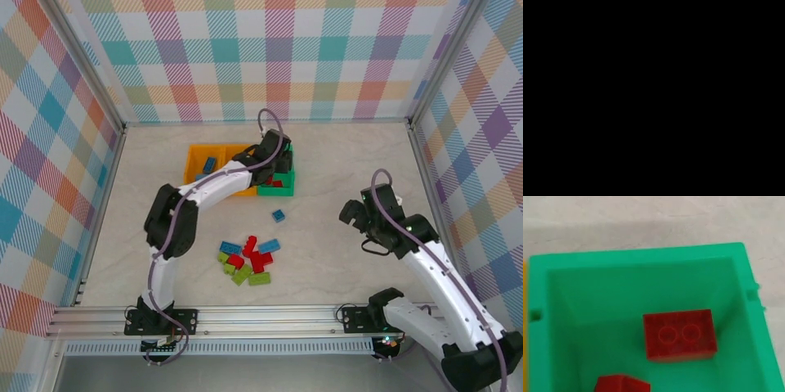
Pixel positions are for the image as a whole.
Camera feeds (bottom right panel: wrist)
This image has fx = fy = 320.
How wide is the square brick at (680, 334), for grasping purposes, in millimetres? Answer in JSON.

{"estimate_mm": 33}

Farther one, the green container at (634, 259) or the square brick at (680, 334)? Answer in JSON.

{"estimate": "square brick"}

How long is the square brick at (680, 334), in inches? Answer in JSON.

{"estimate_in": 1.9}

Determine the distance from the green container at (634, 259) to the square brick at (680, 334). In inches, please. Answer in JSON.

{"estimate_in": 2.6}

